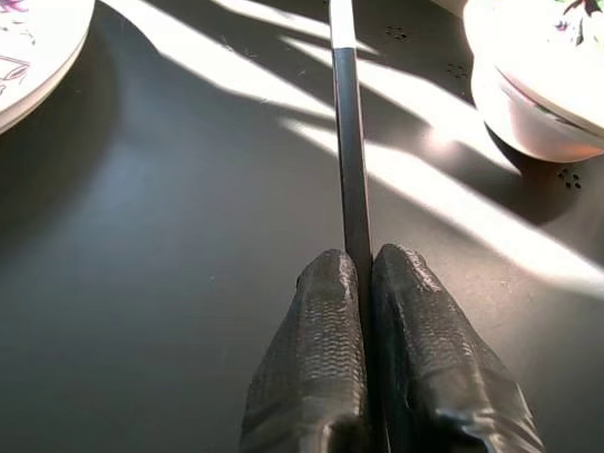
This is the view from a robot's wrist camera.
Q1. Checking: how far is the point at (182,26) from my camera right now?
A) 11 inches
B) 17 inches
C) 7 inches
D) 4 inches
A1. A) 11 inches

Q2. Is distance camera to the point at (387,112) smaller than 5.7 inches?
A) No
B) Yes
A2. A) No

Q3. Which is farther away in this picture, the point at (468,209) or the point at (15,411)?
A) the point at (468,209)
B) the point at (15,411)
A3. A) the point at (468,209)

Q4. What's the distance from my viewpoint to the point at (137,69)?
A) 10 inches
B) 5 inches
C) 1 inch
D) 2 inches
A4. A) 10 inches

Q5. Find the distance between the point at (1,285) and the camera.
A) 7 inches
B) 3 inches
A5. A) 7 inches

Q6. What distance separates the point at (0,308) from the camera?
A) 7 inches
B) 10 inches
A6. A) 7 inches

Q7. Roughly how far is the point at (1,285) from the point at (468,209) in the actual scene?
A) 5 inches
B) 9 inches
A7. B) 9 inches

